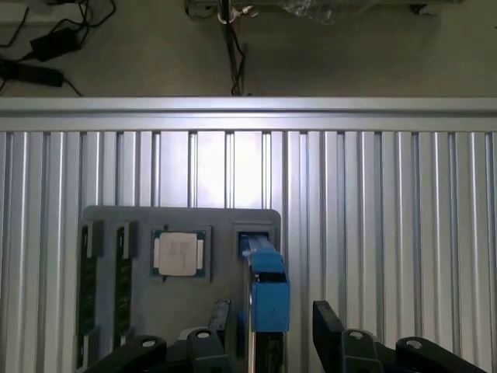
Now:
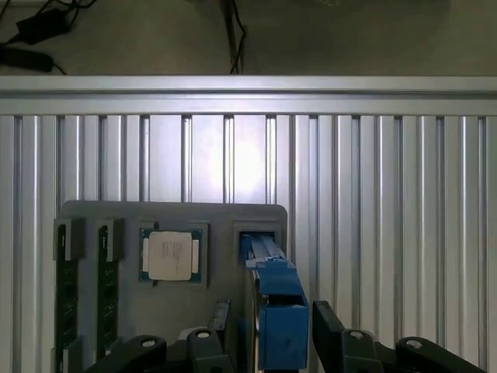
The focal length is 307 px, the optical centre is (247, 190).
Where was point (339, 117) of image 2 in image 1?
[326, 133]
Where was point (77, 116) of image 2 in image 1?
[97, 132]
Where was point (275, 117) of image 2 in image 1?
[270, 133]
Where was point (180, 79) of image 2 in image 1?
[187, 100]
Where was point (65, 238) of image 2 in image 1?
[87, 238]
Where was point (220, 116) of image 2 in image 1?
[222, 132]
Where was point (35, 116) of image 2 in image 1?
[61, 132]
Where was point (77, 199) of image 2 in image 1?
[96, 204]
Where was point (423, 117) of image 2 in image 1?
[400, 133]
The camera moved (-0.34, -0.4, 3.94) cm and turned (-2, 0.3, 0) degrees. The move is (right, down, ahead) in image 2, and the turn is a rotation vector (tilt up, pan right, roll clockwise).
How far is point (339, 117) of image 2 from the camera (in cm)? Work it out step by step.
In image 1: (326, 133)
Lens distortion: small
Corrected for the turn = (326, 133) rotated by (2, -0.3, 0) degrees = (325, 122)
Parallax in x = 325 - 339 = -14 px
Pixels from centre = 325 - 247 = 78 px
Depth = (focal length * move right - pixels from centre * move ahead) / parallax = (307 * (-0.34) - 78 * 3.94) / (-14) = (-104.38 - 307.32) / (-14) = -411.7 / (-14) = 29.4 cm
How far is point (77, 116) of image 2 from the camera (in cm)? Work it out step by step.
In image 1: (97, 132)
Lens distortion: small
Corrected for the turn = (97, 132) rotated by (2, -0.3, 0) degrees = (94, 121)
Parallax in x = 94 - 77 = 17 px
Pixels from centre = 94 - 247 = -153 px
Depth = (focal length * move right - pixels from centre * move ahead) / parallax = (307 * (-0.34) - (-153) * 3.94) / 17 = (-104.38 - (-602.82)) / 17 = 498.44 / 17 = 29.3 cm
